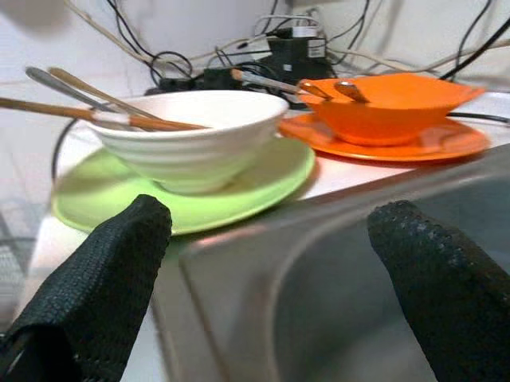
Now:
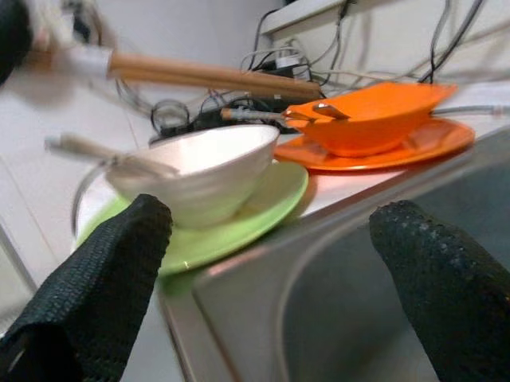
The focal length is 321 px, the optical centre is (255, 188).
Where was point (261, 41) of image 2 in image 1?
[280, 5]
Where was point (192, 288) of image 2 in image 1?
[179, 258]
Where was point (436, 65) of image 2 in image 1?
[460, 65]
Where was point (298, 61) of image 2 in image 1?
[315, 34]
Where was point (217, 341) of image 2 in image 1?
[202, 319]
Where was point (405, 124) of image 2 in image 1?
[423, 120]
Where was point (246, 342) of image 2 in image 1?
[235, 326]
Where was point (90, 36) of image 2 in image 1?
out of view
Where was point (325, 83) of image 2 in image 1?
[339, 63]
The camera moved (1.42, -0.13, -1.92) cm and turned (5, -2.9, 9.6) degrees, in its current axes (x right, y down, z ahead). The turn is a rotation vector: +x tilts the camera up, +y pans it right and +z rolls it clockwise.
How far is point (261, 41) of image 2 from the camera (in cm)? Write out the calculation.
In image 1: (280, 5)
Lens distortion: small
With the camera's turn undone = (280, 5) rotated by (-5, 2.9, -9.6) degrees = (267, 37)
Disparity in x = 267 - 261 = 6 px, too small to triangulate
Estimated depth ≈ 89.0 cm
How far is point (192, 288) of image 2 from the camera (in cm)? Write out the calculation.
In image 1: (179, 258)
Lens distortion: small
With the camera's turn undone = (179, 258) rotated by (-5, 2.9, -9.6) degrees = (209, 298)
Disparity in x = 209 - 192 = 17 px
Pixels from centre = 209 - 255 = -46 px
Depth = (focal length × move right - pixels from centre × move ahead) / disparity = (321 × 1.42 - (-46) × (-1.92)) / 17 = (455.82 - 88.32) / 17 = 367.5 / 17 = 21.6 cm
